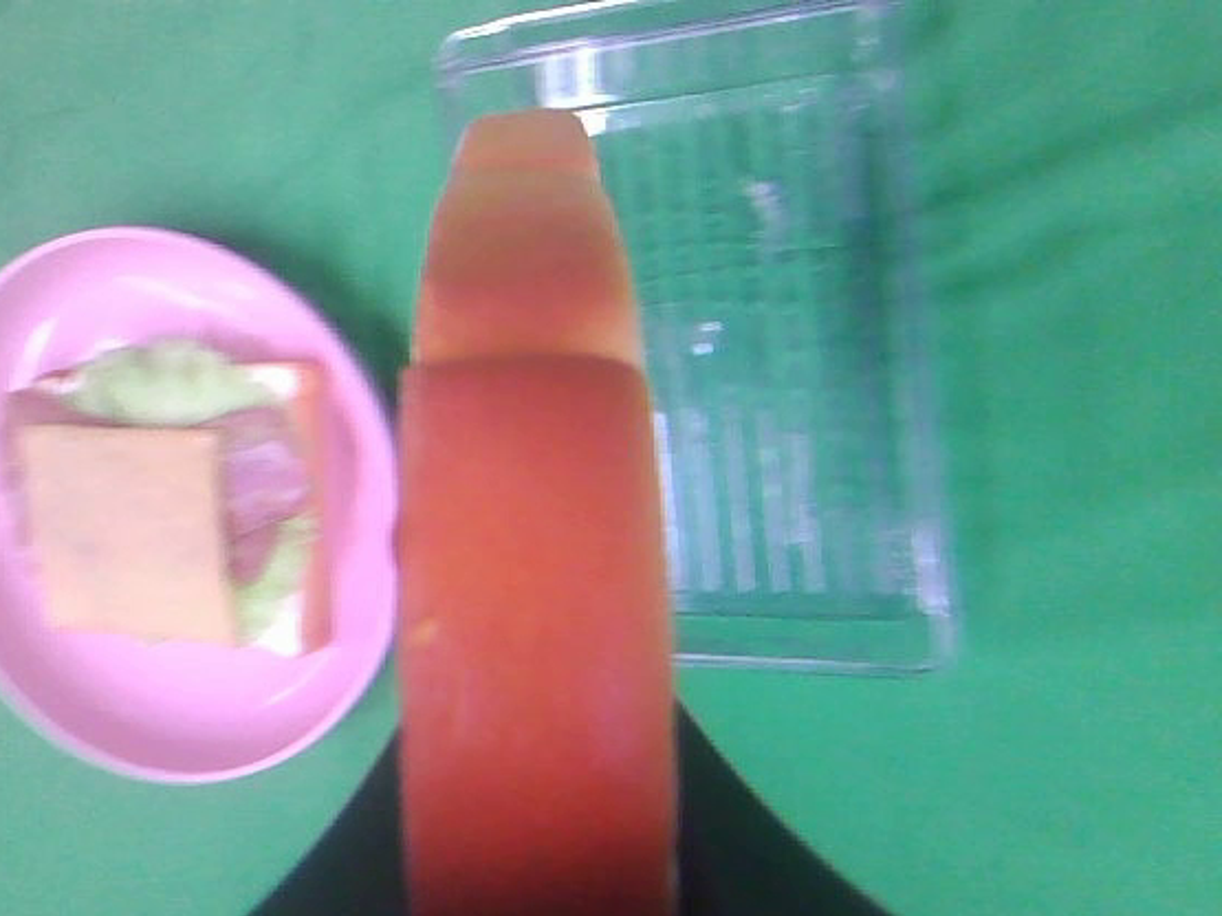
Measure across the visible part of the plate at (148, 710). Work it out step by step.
Physical size ≈ 19.4 cm
Edges: (156, 230), (156, 780)
Size in pixels = 780 − 230 = 550 px
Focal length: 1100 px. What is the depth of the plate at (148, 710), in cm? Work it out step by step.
Depth = focal length × physical size / size in pixels = 1100 × 19.4 / 550 = 38.8 cm
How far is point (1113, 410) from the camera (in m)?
0.321
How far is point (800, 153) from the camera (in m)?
0.341
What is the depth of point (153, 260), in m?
0.395
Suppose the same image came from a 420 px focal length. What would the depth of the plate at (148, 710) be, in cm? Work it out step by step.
Depth = focal length × physical size / size in pixels = 420 × 19.4 / 550 = 14.8 cm
